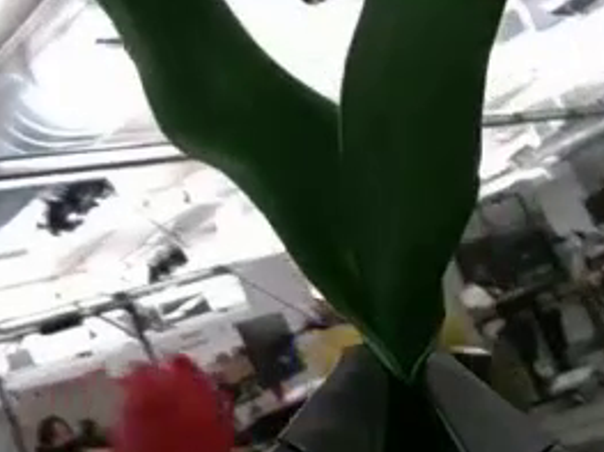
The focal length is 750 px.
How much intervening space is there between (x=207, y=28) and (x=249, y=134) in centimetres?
1.5

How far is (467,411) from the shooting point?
0.08 metres

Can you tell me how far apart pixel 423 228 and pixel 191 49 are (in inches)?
1.52

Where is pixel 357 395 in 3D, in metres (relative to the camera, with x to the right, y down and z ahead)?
(0.006, 0.020, 0.086)

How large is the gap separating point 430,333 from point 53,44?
3393 millimetres

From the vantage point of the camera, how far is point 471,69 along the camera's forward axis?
0.09 m

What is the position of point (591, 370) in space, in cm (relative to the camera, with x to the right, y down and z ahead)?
(218.3, 109.0, 547.6)

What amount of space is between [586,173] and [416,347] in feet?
19.05

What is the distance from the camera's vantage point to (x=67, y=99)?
11.213 feet

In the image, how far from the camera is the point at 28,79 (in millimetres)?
3331

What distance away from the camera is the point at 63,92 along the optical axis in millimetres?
3362

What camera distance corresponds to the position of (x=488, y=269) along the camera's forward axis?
5.67 metres

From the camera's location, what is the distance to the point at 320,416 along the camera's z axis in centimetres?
8.0

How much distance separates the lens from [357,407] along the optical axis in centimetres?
8.2

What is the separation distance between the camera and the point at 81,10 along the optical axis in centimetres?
311.4

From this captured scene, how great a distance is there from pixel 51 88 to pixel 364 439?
346.9 cm

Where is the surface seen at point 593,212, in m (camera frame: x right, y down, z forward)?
(2.187, -0.102, 5.496)
